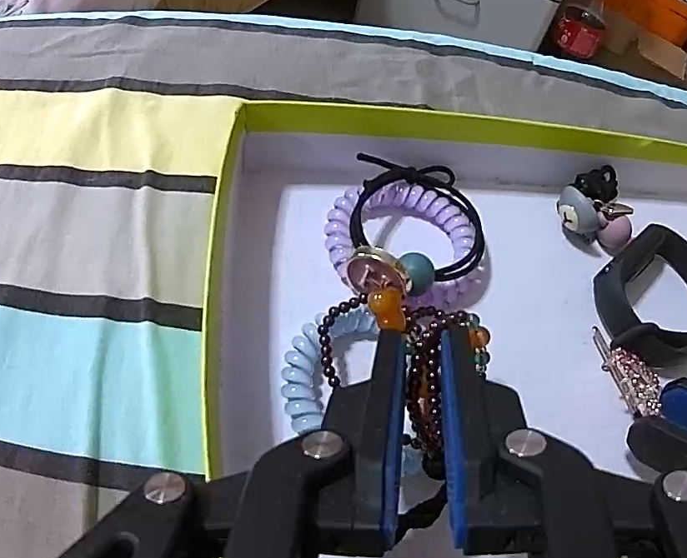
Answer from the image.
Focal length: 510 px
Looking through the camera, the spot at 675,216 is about 211 mm away.
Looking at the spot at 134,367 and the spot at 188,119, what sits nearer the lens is the spot at 134,367.
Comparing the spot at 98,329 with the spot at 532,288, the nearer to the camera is the spot at 98,329.
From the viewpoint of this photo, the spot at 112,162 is 180 mm away.
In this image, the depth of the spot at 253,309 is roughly 159 mm.
